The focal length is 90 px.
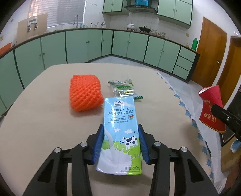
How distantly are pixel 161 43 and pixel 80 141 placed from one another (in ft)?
6.91

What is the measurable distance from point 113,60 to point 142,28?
1.09m

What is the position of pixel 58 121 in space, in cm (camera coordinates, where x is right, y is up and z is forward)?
(-12.2, -3.6, 14.7)

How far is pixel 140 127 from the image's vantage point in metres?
0.11

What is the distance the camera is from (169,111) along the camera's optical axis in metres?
0.20

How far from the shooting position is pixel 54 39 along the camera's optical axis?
0.85 metres

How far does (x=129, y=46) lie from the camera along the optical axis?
6.245 ft

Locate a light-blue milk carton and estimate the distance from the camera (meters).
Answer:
[121, 129], 0.114 meters

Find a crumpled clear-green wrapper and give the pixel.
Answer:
(123, 89)

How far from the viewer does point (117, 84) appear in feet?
0.76

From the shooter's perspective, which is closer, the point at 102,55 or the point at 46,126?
the point at 46,126

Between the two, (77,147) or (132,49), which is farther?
(132,49)

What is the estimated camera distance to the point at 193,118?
0.610ft

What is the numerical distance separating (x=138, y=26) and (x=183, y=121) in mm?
2718

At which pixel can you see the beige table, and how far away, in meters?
[44, 120], 0.141 meters

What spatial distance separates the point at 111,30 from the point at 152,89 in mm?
2319

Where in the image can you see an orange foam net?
[85, 94]

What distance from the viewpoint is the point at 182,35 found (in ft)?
4.69

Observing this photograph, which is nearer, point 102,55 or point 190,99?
point 190,99

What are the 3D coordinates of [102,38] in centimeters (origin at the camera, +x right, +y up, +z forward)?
(-40.7, 143.1, 168.7)

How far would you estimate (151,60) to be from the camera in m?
1.85

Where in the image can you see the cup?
[210, 105]
